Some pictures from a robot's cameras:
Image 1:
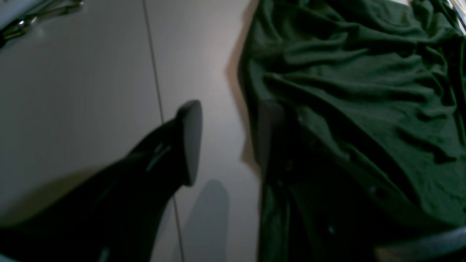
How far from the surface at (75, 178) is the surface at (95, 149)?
That's roughly 0.019m.

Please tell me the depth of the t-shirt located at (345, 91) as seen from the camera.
0.198m, roughly.

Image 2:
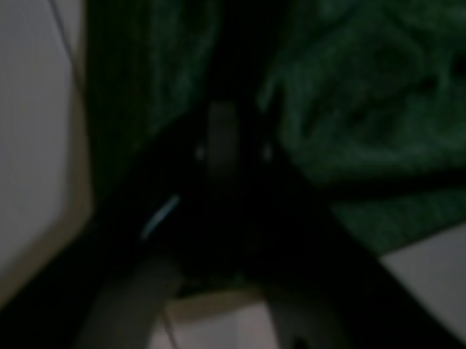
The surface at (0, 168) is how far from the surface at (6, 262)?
approx 0.026m

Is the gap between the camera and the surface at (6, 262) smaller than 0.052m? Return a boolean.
false

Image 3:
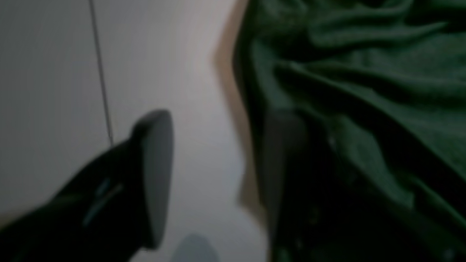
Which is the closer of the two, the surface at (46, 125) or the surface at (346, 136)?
The surface at (46, 125), it seems.

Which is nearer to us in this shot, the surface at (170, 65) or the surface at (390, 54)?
Going with the surface at (170, 65).

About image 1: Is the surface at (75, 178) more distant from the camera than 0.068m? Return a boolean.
true

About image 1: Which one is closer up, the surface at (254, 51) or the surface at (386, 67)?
The surface at (254, 51) is nearer the lens.

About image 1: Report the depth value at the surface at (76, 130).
0.124m from the camera.

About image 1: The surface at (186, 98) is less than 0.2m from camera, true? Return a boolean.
true

